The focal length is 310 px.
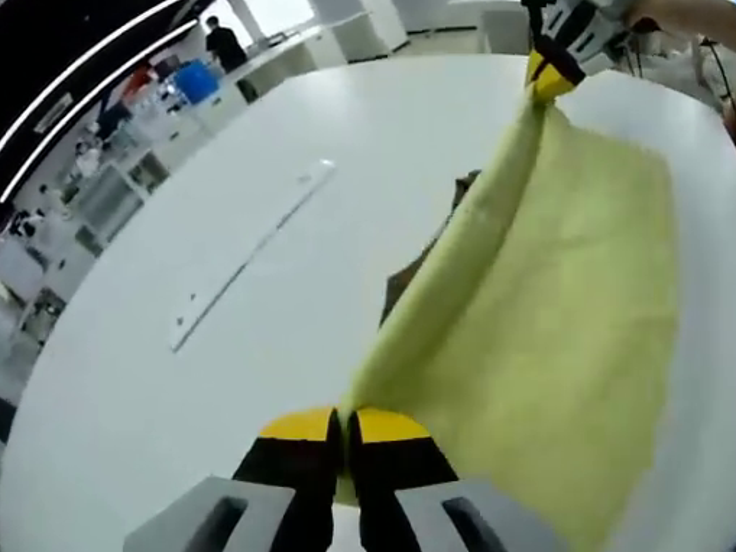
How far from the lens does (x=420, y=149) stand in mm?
326

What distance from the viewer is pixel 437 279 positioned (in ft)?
0.49

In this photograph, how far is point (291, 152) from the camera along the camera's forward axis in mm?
438

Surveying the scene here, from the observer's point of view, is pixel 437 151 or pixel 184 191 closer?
pixel 437 151

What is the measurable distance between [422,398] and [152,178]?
249.6 centimetres

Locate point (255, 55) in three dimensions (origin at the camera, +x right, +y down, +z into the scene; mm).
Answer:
(-1408, -2912, 3064)

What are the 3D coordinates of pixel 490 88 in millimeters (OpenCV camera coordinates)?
(191, -279, 373)

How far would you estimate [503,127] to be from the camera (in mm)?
303

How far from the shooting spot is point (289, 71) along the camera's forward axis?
2.43 metres

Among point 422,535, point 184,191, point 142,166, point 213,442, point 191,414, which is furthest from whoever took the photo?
point 142,166

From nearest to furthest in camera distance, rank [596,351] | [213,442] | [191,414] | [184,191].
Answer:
[596,351] → [213,442] → [191,414] → [184,191]

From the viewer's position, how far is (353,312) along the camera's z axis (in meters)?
0.23

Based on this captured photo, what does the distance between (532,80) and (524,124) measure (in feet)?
0.20

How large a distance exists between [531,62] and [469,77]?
24.9 cm

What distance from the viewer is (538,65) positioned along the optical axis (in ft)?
0.65

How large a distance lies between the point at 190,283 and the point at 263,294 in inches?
5.14

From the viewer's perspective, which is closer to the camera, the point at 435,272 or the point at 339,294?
the point at 435,272

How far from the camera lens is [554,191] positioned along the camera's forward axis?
0.661 ft

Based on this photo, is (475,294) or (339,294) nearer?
(475,294)

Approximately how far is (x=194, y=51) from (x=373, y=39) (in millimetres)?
3950

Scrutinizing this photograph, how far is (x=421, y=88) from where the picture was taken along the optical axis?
43.7 centimetres

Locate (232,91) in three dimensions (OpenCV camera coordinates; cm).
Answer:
(-97.9, -138.1, 181.9)

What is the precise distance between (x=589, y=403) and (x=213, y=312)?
322 millimetres
